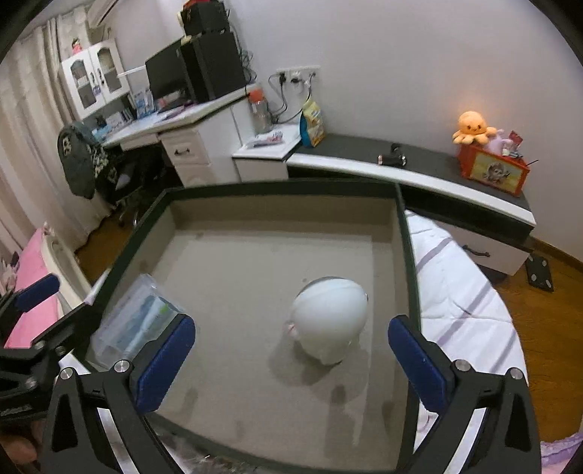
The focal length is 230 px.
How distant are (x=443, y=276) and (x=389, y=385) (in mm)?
115

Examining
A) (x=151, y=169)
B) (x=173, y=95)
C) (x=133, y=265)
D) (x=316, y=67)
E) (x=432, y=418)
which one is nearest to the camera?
(x=432, y=418)

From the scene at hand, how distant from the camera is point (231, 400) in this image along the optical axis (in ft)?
0.467

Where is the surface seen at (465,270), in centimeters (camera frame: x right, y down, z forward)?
(17.6, 3.0, 18.4)

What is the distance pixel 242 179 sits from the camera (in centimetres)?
121.2

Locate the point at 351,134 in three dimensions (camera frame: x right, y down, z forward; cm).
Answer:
(31.9, -55.7, 113.9)

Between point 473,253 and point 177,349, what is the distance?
1.131m

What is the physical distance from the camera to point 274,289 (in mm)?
209

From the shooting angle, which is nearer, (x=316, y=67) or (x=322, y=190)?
(x=322, y=190)

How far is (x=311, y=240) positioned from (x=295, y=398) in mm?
156

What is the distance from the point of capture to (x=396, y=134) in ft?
3.322

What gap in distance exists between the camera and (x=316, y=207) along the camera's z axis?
0.793 feet

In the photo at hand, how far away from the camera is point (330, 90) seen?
3.302 feet

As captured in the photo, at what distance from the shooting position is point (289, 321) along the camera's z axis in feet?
0.607

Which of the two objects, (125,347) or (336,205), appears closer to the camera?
(125,347)

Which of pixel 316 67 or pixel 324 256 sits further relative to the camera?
pixel 316 67

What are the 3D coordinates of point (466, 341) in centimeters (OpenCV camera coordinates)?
(14.8, 8.4, 13.9)

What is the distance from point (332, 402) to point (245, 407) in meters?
0.065

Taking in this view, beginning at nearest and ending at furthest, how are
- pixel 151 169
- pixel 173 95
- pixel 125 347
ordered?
pixel 125 347
pixel 173 95
pixel 151 169

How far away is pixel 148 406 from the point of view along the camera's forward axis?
5.2 cm

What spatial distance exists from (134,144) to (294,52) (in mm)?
1063

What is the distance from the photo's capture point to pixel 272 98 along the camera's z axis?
1.162m

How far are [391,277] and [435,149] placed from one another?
109.9cm
